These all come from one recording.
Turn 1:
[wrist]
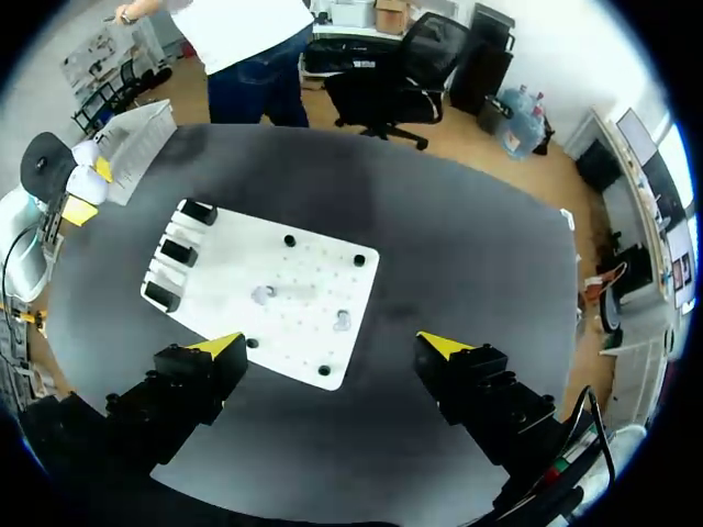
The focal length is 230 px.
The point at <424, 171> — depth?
30.6 cm.
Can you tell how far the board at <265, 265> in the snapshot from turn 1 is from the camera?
25.5 cm.
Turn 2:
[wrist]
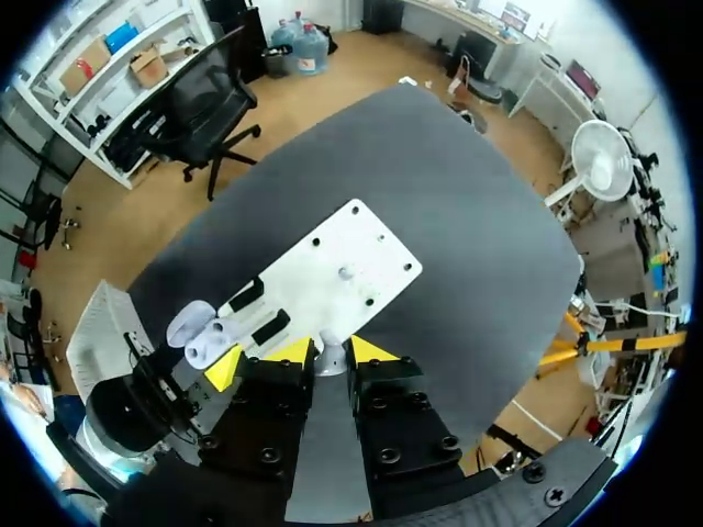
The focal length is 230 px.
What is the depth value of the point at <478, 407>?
29.2 cm.
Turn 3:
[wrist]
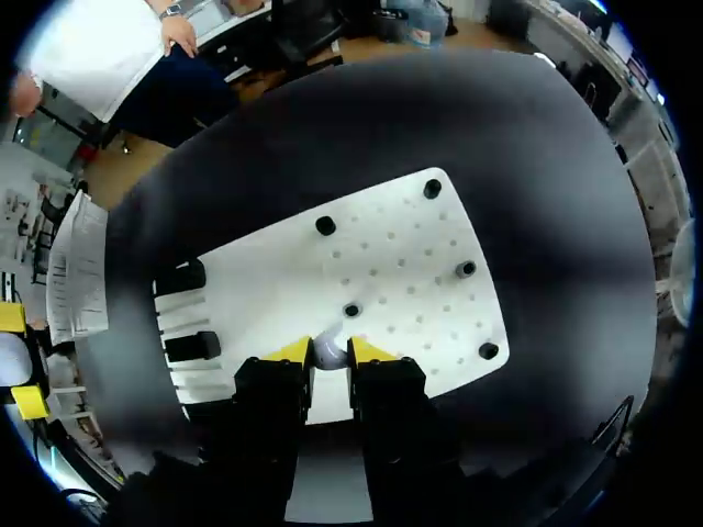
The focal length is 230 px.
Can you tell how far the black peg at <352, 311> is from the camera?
14.5 cm.
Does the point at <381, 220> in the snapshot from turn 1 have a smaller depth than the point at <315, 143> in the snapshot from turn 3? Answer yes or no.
No.
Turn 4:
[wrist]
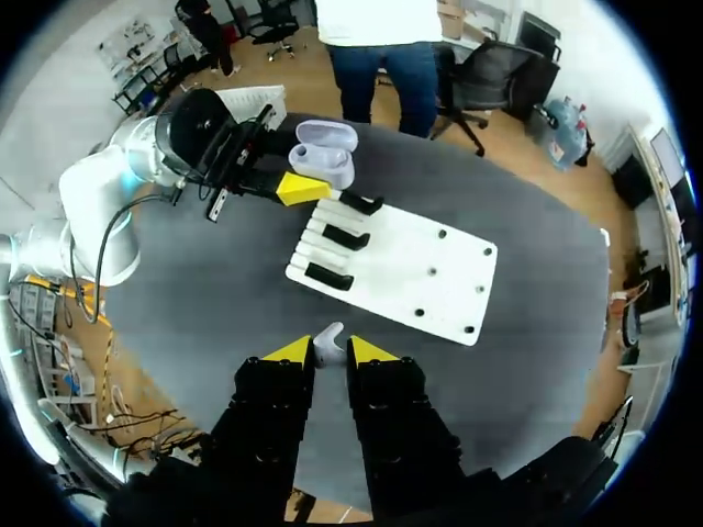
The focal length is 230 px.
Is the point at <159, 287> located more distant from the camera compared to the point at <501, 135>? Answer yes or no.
No.
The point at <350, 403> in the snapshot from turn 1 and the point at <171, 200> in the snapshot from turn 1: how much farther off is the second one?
9.3 cm.
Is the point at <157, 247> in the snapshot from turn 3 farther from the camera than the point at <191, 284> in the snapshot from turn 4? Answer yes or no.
No.
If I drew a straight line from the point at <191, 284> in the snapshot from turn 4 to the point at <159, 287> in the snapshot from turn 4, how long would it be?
9.9 cm.
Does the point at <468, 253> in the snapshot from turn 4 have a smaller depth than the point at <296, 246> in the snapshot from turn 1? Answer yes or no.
No.
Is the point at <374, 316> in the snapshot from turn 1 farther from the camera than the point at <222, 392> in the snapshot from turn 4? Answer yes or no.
No.
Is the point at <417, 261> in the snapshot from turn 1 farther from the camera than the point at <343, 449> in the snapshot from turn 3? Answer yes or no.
Yes.
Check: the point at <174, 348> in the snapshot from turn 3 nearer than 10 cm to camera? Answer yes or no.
No.
